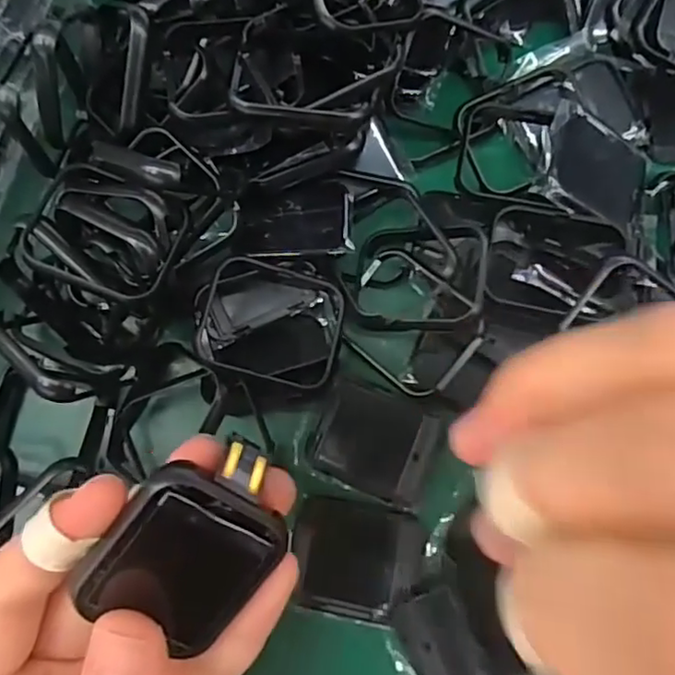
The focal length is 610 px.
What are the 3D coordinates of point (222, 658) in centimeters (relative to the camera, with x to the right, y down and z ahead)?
(-2.8, 7.7, 15.2)

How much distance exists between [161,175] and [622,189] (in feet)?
0.51

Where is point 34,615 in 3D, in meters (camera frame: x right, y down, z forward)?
(-0.072, 0.065, 0.146)

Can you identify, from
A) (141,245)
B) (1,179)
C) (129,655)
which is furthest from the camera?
(1,179)

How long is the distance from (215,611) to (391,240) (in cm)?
12.7

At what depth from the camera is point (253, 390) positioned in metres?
0.19

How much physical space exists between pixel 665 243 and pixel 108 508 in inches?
7.51

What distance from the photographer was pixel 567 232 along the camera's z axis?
21.1 cm

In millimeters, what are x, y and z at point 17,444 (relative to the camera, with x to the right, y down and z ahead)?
(-108, 36, 204)

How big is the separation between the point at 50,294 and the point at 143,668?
125 millimetres

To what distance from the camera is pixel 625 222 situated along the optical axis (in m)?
0.21

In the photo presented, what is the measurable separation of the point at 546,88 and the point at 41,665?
0.23 metres

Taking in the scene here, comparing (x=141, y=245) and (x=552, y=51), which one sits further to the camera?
(x=552, y=51)

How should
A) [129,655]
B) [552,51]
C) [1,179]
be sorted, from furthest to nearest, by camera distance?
[552,51] > [1,179] > [129,655]

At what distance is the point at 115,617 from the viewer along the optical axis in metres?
0.14

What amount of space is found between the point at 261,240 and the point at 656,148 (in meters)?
0.15

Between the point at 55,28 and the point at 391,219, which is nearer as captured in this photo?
the point at 55,28

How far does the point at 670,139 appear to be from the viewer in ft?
0.74

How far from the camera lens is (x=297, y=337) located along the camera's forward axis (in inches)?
8.16

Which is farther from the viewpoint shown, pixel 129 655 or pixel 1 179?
pixel 1 179

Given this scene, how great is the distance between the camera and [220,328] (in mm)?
201

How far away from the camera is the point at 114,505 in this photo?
5.24 inches

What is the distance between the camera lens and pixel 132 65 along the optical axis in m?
0.18
